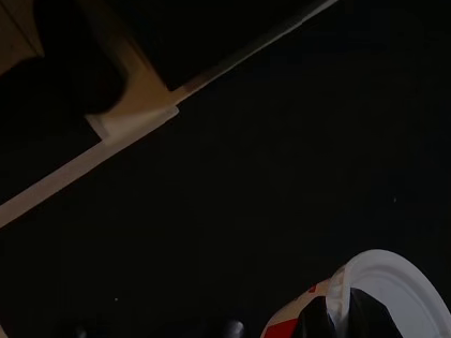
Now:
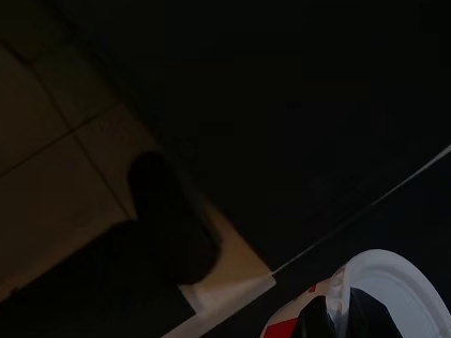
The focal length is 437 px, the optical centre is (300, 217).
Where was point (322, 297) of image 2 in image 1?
on the gripper
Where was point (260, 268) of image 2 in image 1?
[165, 99]
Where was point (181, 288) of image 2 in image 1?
[87, 117]
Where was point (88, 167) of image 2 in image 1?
out of view
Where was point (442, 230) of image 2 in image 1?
[341, 58]
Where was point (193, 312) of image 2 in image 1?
[99, 139]
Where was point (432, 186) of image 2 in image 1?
[333, 19]
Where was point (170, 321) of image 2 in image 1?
[76, 148]
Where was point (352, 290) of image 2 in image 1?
on the gripper
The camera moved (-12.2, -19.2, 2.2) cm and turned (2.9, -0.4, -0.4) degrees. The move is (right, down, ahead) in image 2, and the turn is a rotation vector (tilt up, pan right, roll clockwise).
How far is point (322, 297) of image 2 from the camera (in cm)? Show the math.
Match in image 1: it moves with the camera, so can't triangulate
Depth by eye ~ 10.5 cm
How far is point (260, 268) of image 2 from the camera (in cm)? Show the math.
Match in image 1: (165, 99)
Lens distortion: small
With the camera's turn undone = (165, 99) rotated by (-2.9, 0.4, 0.4) degrees = (171, 122)
Shift in y = 122 - 268 = -146 px
Pixels from centre = 122 - 217 = -95 px
Depth = (focal length * move down - pixels from centre * move ahead) / shift = (437 * (-19.2) - (-95) * 2.2) / (-146) = (-8390.4 - (-209)) / (-146) = -8181.4 / (-146) = 56.0 cm
